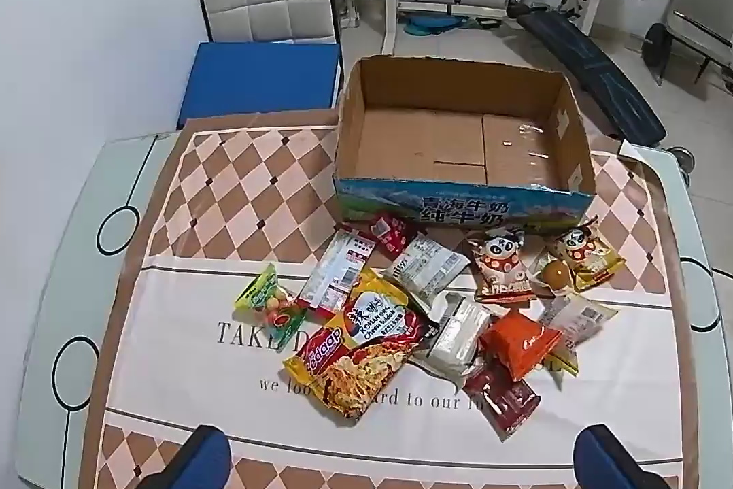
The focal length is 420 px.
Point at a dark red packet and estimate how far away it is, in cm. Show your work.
Location: (505, 400)
Opposite edges: (474, 372), (523, 421)
Size in the image = √((523 - 474)² + (421 - 372)²) = 69 px
Physical size ≈ 9.1 cm
Depth = focal length · physical size / size in the image = 420 · 9.1 / 69 = 55.4 cm
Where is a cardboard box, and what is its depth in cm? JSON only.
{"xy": [471, 145], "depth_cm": 68.1}
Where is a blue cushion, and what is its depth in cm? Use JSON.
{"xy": [233, 77], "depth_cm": 101.7}
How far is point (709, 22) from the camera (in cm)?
152.5
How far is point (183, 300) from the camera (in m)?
0.58
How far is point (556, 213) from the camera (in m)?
0.56
